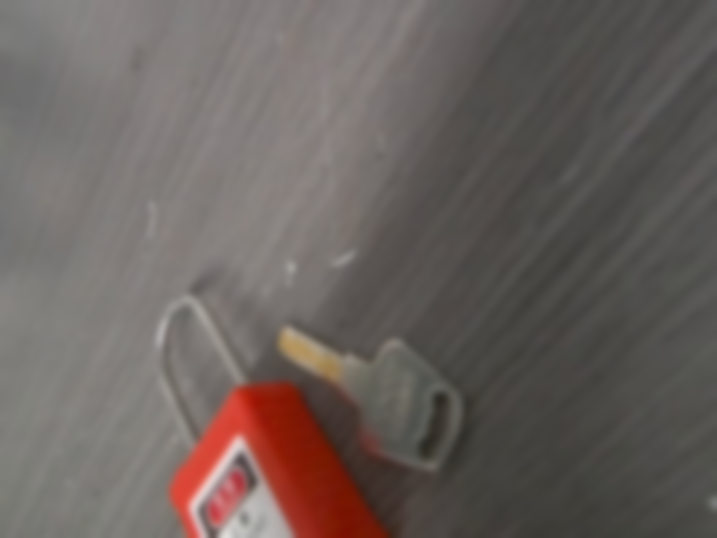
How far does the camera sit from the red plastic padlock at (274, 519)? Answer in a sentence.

The picture puts the red plastic padlock at (274, 519) at a depth of 0.110 m.

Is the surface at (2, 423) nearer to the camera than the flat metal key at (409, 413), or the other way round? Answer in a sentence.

Between the flat metal key at (409, 413) and the surface at (2, 423), the one closer to the camera is the flat metal key at (409, 413).

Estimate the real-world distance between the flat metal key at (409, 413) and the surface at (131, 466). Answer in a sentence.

The distance from the flat metal key at (409, 413) to the surface at (131, 466) is 0.117 m.

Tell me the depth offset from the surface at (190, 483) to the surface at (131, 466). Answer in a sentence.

The surface at (131, 466) is more remote from the camera than the surface at (190, 483) by 0.054 m.

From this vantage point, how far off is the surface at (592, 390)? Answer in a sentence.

The estimated depth of the surface at (592, 390) from the camera is 0.098 m.

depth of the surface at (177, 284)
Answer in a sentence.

The camera is separated from the surface at (177, 284) by 0.176 m.

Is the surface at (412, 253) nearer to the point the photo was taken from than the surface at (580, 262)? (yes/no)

No.

